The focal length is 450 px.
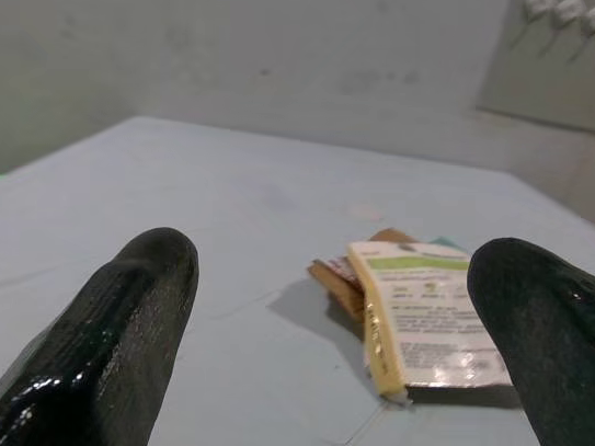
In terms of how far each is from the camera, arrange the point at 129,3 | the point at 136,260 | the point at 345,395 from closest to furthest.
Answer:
the point at 136,260, the point at 345,395, the point at 129,3

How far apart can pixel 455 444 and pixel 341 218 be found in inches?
12.19

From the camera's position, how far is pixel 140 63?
0.868 meters

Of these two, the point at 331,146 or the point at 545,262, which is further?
the point at 331,146

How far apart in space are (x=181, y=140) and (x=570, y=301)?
0.765m

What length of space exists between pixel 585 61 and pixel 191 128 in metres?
0.802

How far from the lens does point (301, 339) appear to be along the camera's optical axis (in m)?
0.291

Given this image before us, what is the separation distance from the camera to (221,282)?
1.105 feet

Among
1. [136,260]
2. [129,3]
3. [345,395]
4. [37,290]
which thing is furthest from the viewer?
[129,3]

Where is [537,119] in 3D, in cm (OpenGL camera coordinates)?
(50.4, 21.6, -91.8)

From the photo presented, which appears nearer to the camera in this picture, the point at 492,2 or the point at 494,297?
the point at 494,297

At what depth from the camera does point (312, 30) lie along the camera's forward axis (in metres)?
0.857

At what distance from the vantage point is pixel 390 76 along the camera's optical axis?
88.4cm

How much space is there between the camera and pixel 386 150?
92.9cm

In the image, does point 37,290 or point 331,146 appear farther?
point 331,146

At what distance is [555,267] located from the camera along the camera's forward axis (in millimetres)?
79

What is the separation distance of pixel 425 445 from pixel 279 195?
369 millimetres

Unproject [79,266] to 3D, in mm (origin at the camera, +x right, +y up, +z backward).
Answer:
(-157, -32, -322)

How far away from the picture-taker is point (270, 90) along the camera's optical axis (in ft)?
2.897

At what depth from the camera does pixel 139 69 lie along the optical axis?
871 millimetres

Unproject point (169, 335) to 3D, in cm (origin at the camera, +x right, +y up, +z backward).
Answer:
(-2.4, -2.1, -8.5)

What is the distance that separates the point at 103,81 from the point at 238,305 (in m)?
0.740

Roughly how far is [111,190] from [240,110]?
1.532 ft
